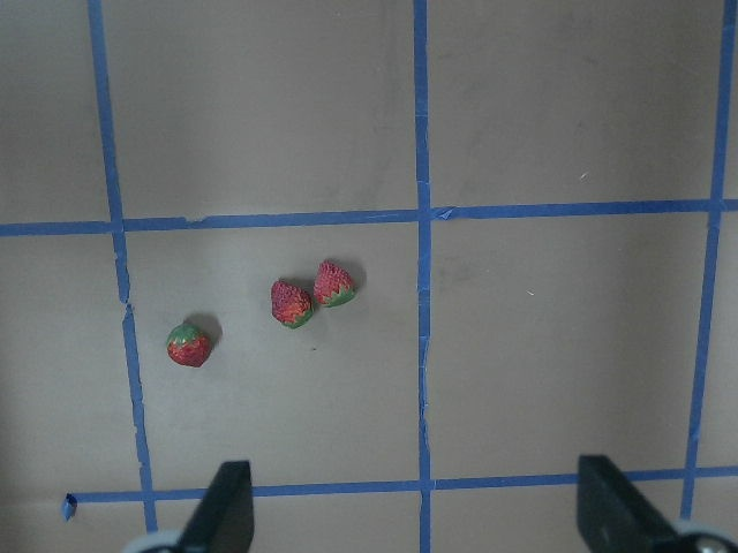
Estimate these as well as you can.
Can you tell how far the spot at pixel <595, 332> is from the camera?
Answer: The spot at pixel <595, 332> sits about 44.6 centimetres away.
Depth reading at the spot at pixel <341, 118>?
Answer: Close to 41.1 centimetres.
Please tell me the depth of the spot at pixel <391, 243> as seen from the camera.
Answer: Around 43.0 centimetres.
